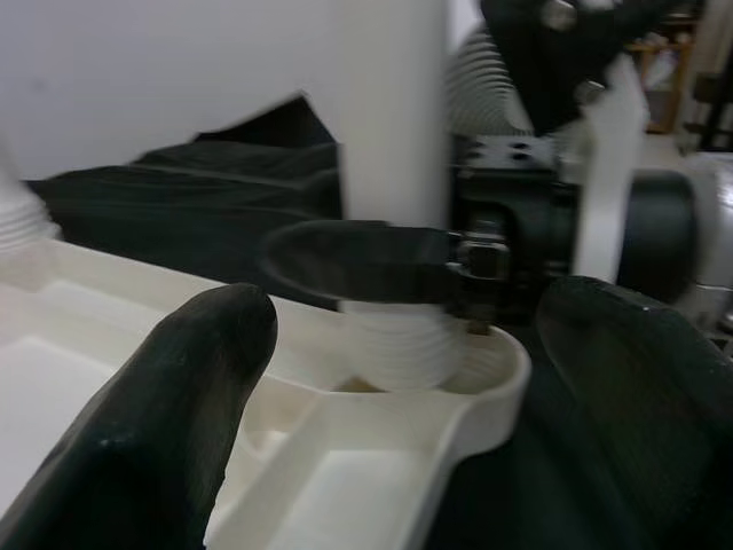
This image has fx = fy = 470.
[request] the depth at pixel <206, 465>, in metres? Roughly is fine. Answer in a sentence.
[reply] Its depth is about 0.07 metres.
[request] Estimate the camera's range to pixel <433, 313>. Give it in metres. Roughly is fine. Answer in a sentence.
[reply] It's about 0.15 metres away.
[request] Would you say pixel <184, 338> is behind pixel <483, 450>, depth-wise, from the camera's view?
[reply] Nope.
[request] What's the 3D distance pixel <558, 290> to pixel <537, 217>, in metres? Roughly is fine. Tell me briefly.
[reply] Approximately 0.04 metres.
[request] Depth to pixel <558, 290>, please. Give it in metres. Roughly is fine. Tell me briefly.
[reply] Close to 0.10 metres.
